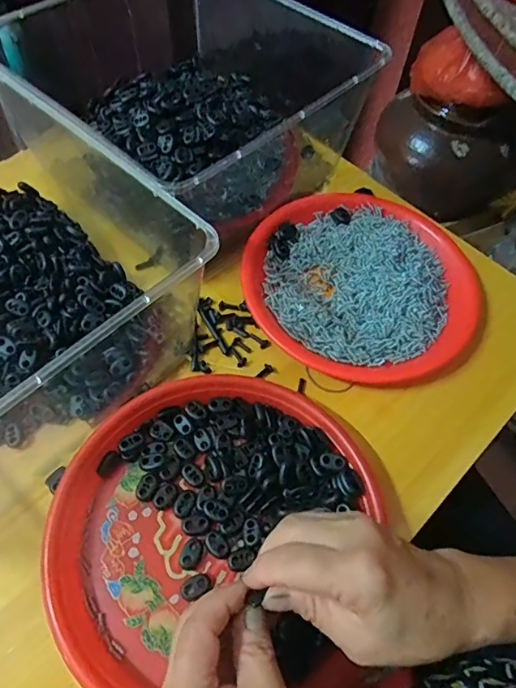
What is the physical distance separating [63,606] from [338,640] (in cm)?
18.1

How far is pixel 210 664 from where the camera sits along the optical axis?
0.763 ft

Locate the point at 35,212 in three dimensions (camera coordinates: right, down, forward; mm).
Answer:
(-220, -130, 472)

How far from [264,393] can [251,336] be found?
74 millimetres

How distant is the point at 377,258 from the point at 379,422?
16.9 cm

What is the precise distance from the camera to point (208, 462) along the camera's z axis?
374 mm

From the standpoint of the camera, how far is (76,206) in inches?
19.58

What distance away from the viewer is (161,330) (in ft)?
1.416

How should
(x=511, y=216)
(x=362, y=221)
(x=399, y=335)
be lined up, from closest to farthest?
(x=399, y=335)
(x=362, y=221)
(x=511, y=216)

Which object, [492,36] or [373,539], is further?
[492,36]

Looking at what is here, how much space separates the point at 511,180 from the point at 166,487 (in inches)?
44.40

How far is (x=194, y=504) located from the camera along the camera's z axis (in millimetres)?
363

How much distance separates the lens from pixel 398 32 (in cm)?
105.5

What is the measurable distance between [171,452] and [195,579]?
9.5cm

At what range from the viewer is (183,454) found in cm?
38.3

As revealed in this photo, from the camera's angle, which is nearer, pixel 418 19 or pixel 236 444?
pixel 236 444

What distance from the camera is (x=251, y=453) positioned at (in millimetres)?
384

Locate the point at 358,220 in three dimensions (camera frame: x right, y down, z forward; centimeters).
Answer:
(10.8, -13.4, 51.6)

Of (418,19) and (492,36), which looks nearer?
(492,36)

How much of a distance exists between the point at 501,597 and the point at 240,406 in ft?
0.724

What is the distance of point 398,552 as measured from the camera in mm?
250

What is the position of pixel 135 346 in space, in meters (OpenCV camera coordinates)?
(-0.107, 0.002, 0.416)

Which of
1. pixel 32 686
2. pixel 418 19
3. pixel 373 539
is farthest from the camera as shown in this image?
pixel 418 19
